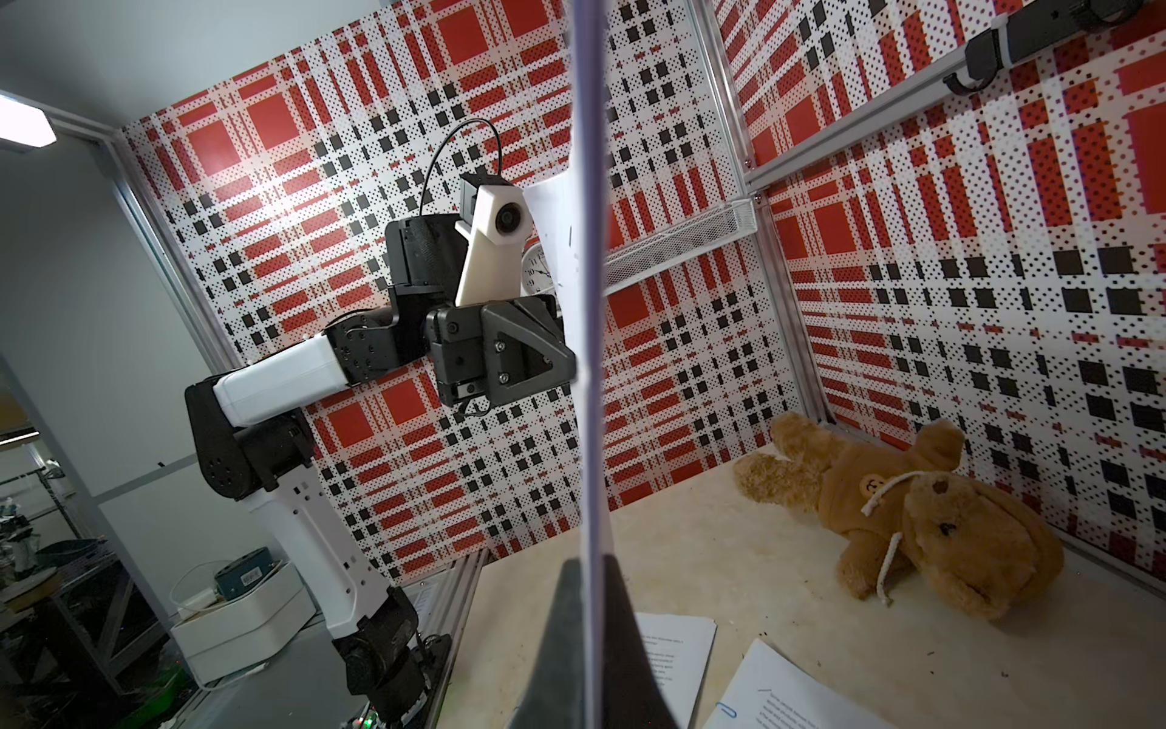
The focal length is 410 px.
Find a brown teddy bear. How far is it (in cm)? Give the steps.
Pixel: (917, 514)
Edges: (839, 580), (961, 450)
Span in the image = sqrt((961 - 839)^2 + (580 - 450)^2) = 178 px
True span ≈ 19.5 cm
Depth = focal length * true span / span in the image = 410 * 19.5 / 178 = 44.9 cm
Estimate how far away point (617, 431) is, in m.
0.840
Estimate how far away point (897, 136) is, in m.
0.456
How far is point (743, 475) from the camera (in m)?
0.552
